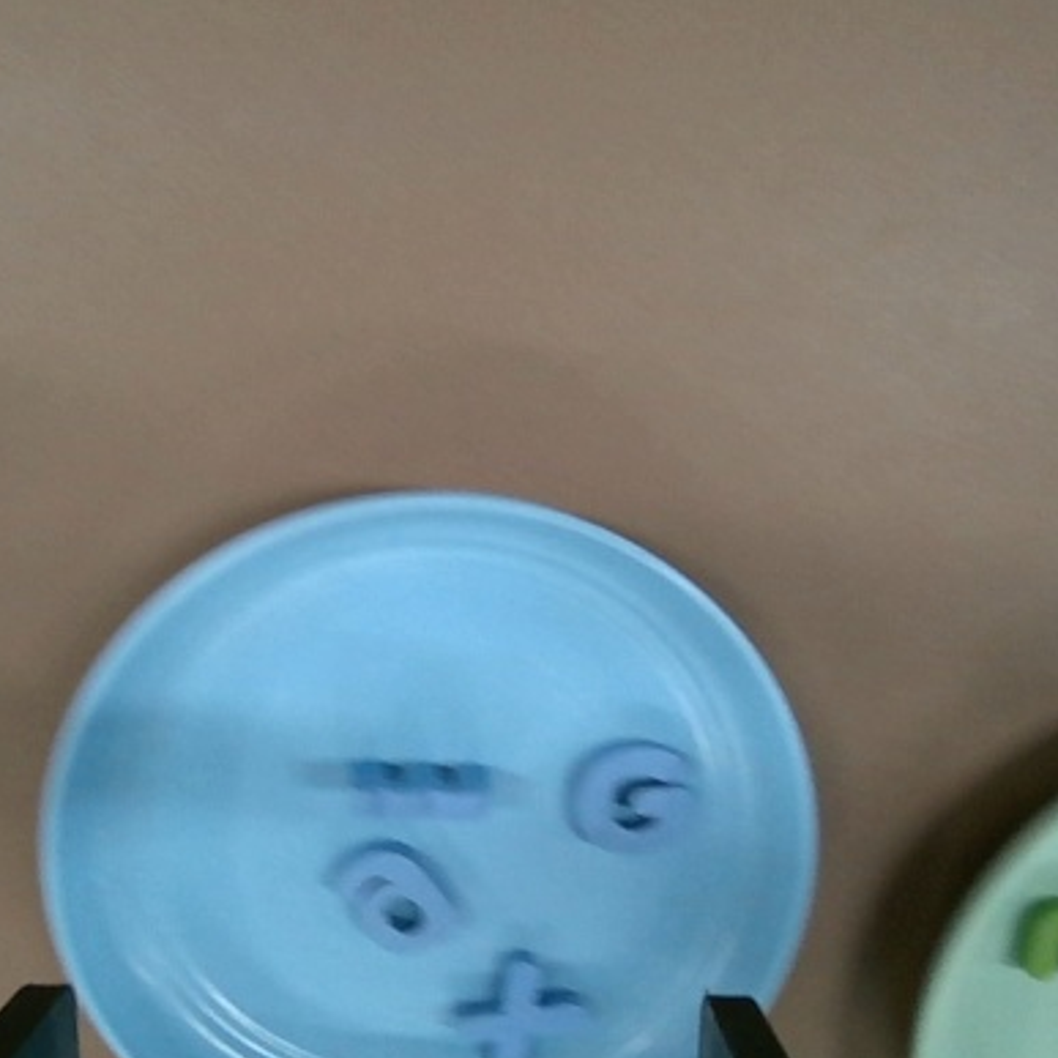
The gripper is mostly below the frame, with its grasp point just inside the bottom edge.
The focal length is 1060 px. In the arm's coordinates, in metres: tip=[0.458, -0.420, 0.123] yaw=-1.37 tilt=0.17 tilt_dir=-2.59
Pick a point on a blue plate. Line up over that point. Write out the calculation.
Blue plate: at (427, 805)
Going straight down, the gripper lands at: (390, 766)
Gap right in the image ≈ 0.009 m
Gap up in the image ≈ -0.011 m
Image right, in the arm's axes = (cos(yaw), sin(yaw)) = (cos(-1.37), sin(-1.37)) = (0.199, -0.980)
Image up, in the arm's axes = (-sin(yaw), cos(yaw)) = (0.980, 0.199)
Move = gap right · image right + gap up · image up = 0.009 · (0.199, -0.980) + (-0.011) · (0.980, 0.199) = (-0.009, -0.011) m
New position = tip + move = (0.458, -0.420) + (-0.009, -0.011) = (0.449, -0.431) m
Length of the move = √((-0.009)² + (-0.011)²) = 0.014 m
Lined up already (within 0.02 m)? 0.014 < 0.02, so yes
